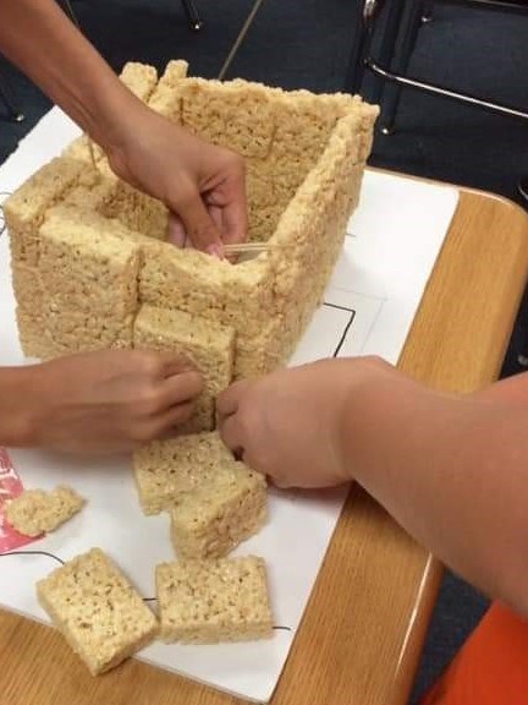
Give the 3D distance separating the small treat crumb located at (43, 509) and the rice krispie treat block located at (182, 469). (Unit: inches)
3.1 in.
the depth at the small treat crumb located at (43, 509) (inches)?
31.0 in.
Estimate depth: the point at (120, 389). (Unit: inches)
31.2 in.
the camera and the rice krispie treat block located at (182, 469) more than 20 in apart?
Yes.
